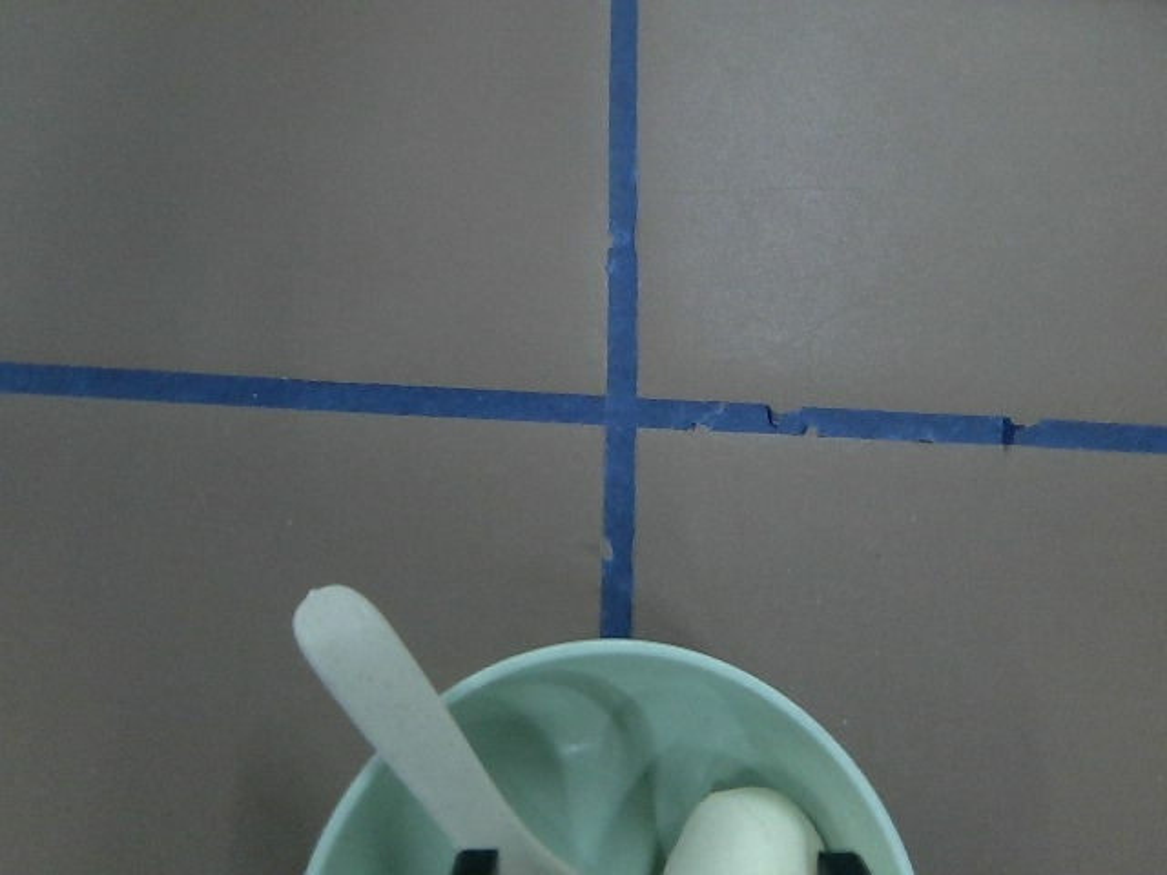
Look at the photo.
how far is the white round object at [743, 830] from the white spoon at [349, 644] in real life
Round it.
About 10 cm apart.
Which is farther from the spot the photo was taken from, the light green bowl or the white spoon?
It would be the light green bowl.
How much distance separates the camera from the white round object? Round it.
About 20 cm.
